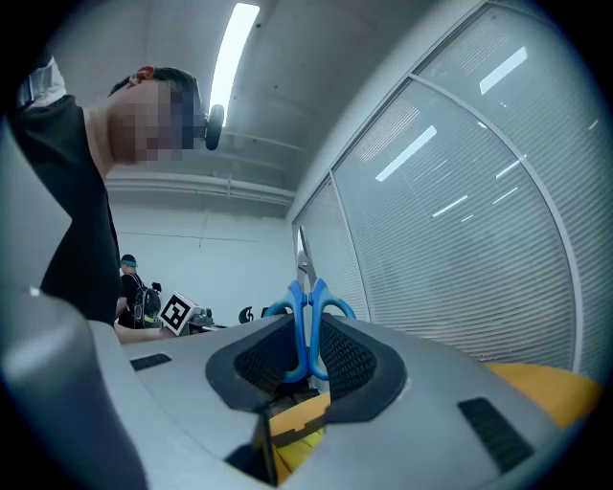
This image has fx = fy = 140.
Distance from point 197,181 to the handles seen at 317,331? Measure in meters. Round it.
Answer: about 2.2 metres
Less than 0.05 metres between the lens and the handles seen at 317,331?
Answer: no
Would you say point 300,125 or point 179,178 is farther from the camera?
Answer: point 300,125
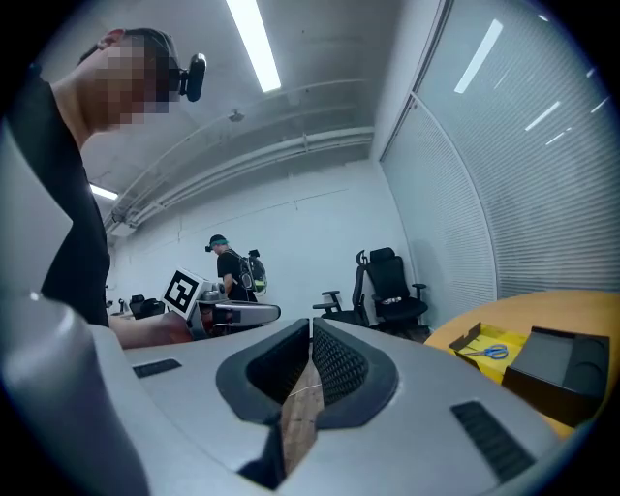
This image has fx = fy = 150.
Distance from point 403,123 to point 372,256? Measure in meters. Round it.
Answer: about 1.6 metres
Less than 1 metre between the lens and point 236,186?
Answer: no
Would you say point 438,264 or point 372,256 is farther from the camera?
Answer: point 372,256
